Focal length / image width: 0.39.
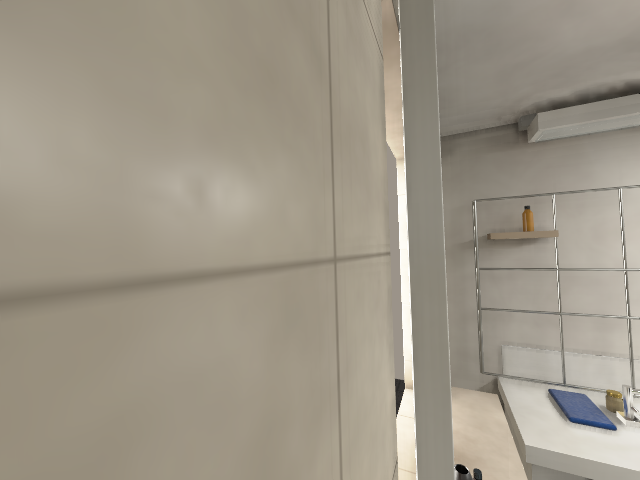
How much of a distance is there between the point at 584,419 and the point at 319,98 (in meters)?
2.010

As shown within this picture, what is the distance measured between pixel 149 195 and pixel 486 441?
4.473 ft

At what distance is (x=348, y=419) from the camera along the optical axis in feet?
0.693

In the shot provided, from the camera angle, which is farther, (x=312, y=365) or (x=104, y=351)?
(x=312, y=365)

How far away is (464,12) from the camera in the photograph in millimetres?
956

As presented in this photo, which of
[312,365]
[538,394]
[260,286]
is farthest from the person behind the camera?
[538,394]

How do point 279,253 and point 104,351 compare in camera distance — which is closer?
point 104,351

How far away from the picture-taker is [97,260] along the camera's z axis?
0.063 m

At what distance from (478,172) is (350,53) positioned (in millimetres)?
2025

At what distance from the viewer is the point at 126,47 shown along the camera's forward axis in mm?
71

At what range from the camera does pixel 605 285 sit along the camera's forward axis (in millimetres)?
1616

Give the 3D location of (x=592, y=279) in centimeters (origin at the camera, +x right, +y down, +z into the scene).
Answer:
(168.8, 24.5, 164.2)

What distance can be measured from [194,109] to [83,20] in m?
0.031

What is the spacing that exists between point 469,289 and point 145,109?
2205 millimetres

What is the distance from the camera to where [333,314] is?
0.629ft

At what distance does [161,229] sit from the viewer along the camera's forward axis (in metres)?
0.078

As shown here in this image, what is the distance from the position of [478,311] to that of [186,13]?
2122 mm

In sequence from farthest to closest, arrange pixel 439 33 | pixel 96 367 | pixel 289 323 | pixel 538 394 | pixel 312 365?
pixel 538 394 > pixel 439 33 > pixel 312 365 > pixel 289 323 > pixel 96 367

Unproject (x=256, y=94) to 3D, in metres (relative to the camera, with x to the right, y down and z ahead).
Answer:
(-0.029, -0.066, 0.121)

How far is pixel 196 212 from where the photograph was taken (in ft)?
0.291

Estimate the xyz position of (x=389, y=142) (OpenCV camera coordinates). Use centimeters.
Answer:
(32.4, -45.4, 123.5)

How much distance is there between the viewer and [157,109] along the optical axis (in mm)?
78
